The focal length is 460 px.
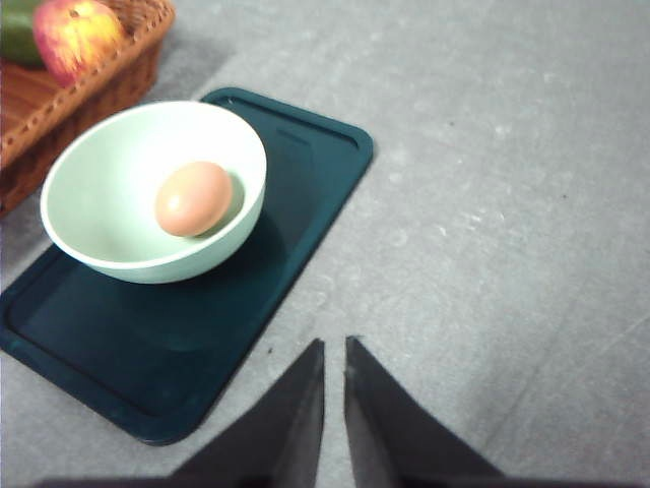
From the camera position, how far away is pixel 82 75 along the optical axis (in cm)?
32.9

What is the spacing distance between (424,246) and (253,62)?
257 millimetres

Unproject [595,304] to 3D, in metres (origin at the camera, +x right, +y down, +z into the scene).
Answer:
(0.165, 0.039, 0.291)

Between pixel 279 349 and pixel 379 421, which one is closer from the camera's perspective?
pixel 379 421

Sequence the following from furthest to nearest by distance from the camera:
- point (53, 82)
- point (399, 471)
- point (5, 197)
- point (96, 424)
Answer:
1. point (53, 82)
2. point (5, 197)
3. point (96, 424)
4. point (399, 471)

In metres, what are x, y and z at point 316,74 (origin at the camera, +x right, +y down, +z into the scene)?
(-0.016, -0.157, 0.430)

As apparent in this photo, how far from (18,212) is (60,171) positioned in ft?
0.32

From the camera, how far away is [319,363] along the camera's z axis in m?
0.11

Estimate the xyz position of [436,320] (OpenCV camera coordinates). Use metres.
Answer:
(0.064, 0.049, 0.288)

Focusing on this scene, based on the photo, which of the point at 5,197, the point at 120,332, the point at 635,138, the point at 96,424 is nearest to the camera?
the point at 96,424

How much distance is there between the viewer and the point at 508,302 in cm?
29.3

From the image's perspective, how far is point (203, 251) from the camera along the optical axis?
0.822 feet

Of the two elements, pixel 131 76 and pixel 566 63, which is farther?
pixel 566 63

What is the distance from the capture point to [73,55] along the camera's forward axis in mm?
353

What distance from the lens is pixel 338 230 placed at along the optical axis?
329 mm

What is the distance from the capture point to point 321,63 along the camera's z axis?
0.44 m

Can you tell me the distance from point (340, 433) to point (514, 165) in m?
0.24

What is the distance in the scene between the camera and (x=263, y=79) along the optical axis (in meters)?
0.43

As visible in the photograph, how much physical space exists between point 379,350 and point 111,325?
0.552 ft

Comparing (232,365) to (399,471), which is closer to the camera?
(399,471)

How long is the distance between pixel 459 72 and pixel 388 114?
87 mm

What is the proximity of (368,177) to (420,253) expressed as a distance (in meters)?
0.08

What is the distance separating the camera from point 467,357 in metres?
0.27
